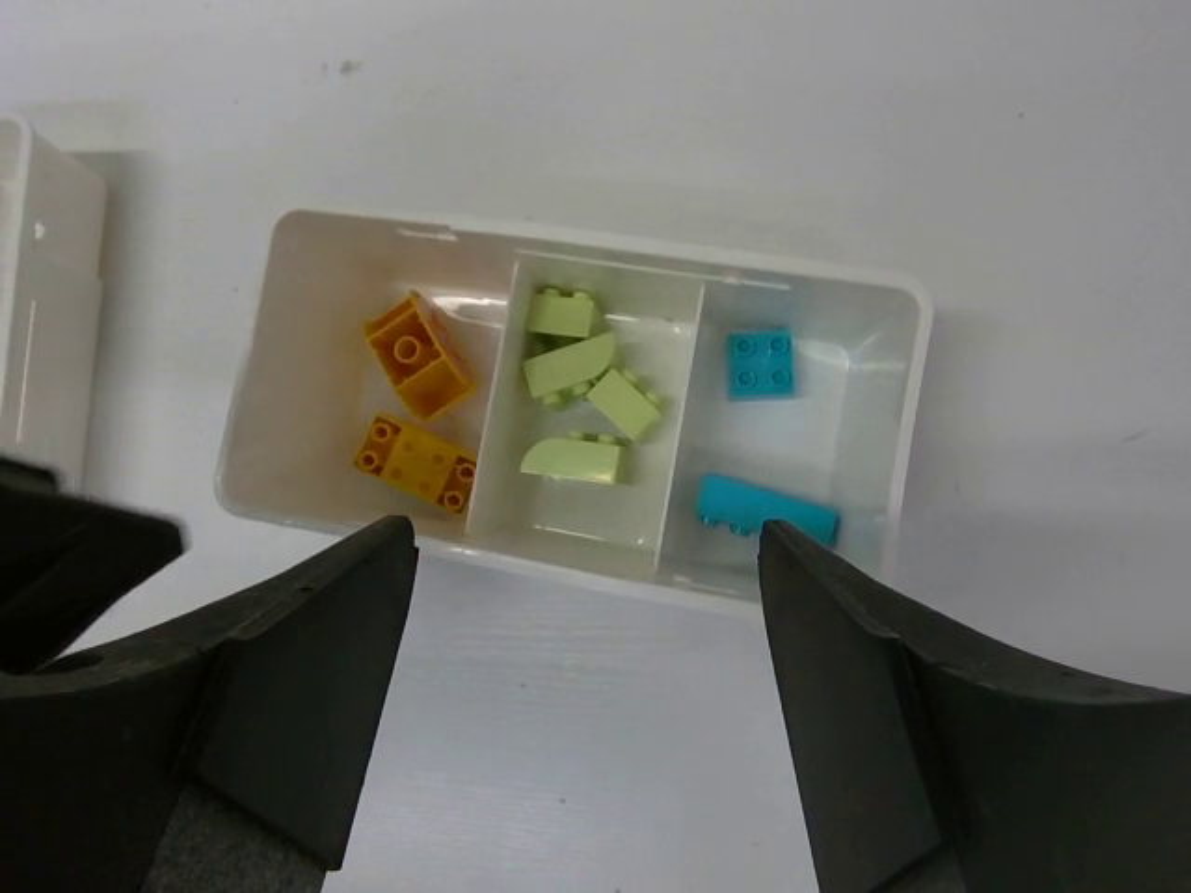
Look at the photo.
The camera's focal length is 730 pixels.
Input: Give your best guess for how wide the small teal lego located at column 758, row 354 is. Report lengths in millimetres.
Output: 31 millimetres
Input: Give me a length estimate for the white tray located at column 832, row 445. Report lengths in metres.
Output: 0.283 metres
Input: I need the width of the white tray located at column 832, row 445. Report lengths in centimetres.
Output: 14.0 centimetres
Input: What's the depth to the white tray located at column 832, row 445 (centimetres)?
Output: 36.6 centimetres
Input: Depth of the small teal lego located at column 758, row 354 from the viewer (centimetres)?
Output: 35.6 centimetres
